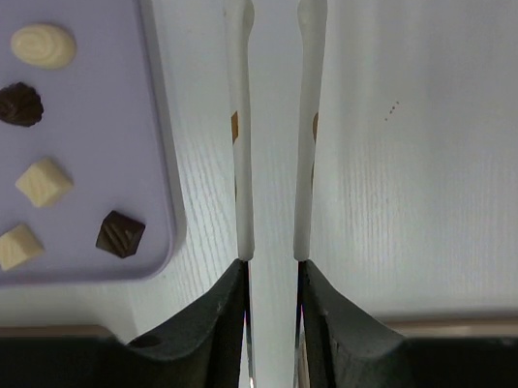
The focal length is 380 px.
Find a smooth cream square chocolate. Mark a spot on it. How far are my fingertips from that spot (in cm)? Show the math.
Where the fingertips would meet: at (272, 263), depth ≈ 14.9 cm
Smooth cream square chocolate: at (43, 183), depth ≈ 26.0 cm
Ahead = object depth - fingertip depth = 26.0 - 14.9 = 11.1 cm
Right of the fingertips ≈ -16.0 cm
Down from the fingertips ≈ -4.0 cm
Distance = √(ahead² + right² + down²) = √(11.1² + (-16.0)² + (-4.0)²) = 19.9 cm
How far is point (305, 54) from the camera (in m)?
0.233
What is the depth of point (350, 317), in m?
0.089
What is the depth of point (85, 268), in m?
0.287
